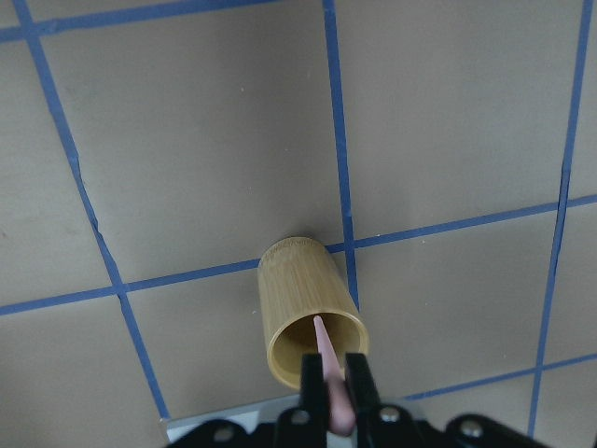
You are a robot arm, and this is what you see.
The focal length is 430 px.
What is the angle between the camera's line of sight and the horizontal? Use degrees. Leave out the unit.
65
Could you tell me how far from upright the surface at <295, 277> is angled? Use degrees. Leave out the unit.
0
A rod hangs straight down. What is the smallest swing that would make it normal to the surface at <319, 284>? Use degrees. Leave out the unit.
89
